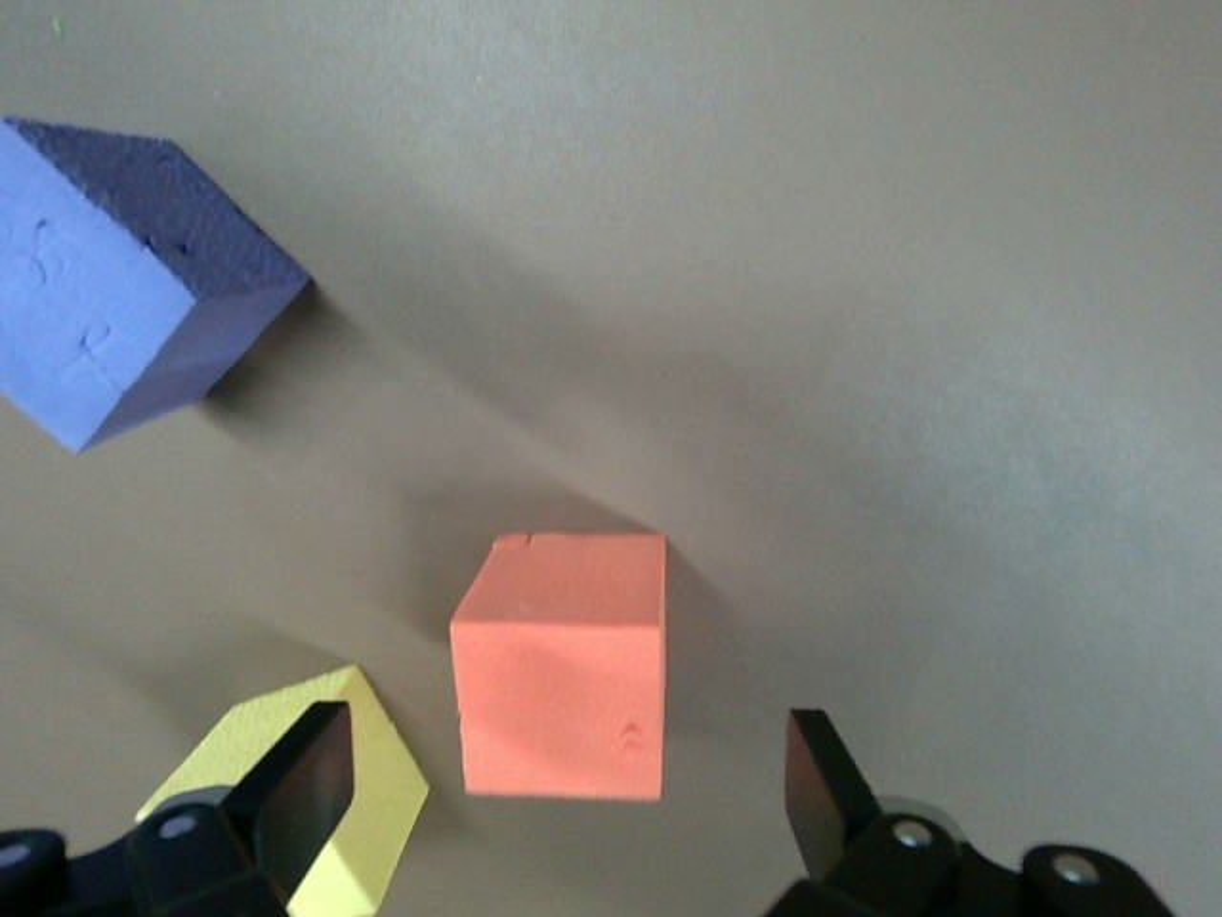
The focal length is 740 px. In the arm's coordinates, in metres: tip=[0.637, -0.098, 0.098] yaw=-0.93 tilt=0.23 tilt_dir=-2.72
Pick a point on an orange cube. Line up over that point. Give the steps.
Orange cube: pixel (560, 663)
Where the gripper would land: (587, 642)
Error right in the picture ≈ -0.008 m
Error up in the picture ≈ -0.007 m
Picture right, in the arm's axes = (cos(yaw), sin(yaw)) = (cos(-0.93), sin(-0.93)) = (0.598, -0.802)
Picture up, in the arm's axes = (-sin(yaw), cos(yaw)) = (0.802, 0.598)
Move = error right × picture right + error up × picture up = -0.008 × (0.598, -0.802) + (-0.007) × (0.802, 0.598) = (-0.010, 0.002) m
New position = tip + move = (0.637, -0.098) + (-0.010, 0.002) = (0.627, -0.096) m
Distance to move = √((-0.010)² + 0.002²) = 0.010 m
Lined up before the move (within 0.02 m)? 0.010 < 0.02, so yes
